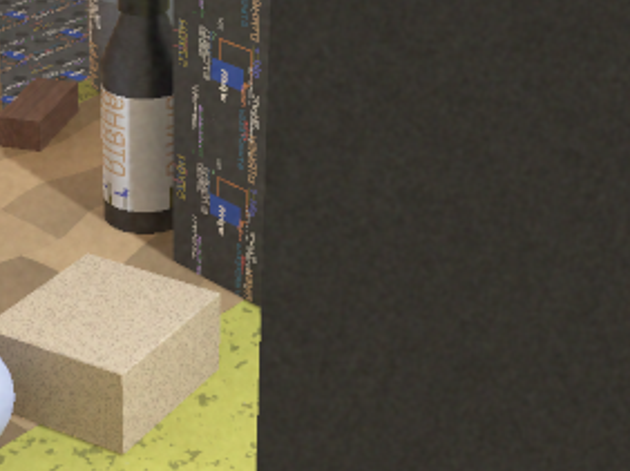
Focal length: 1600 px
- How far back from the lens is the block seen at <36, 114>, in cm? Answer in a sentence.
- The block seen at <36, 114> has a depth from the camera of 105.0 cm.
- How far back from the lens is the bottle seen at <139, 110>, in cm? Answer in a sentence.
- The bottle seen at <139, 110> has a depth from the camera of 91.5 cm.
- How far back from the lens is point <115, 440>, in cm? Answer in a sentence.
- Point <115, 440> has a depth from the camera of 75.0 cm.
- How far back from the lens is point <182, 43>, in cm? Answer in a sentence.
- Point <182, 43> has a depth from the camera of 85.6 cm.
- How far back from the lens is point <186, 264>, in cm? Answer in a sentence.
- Point <186, 264> has a depth from the camera of 91.5 cm.
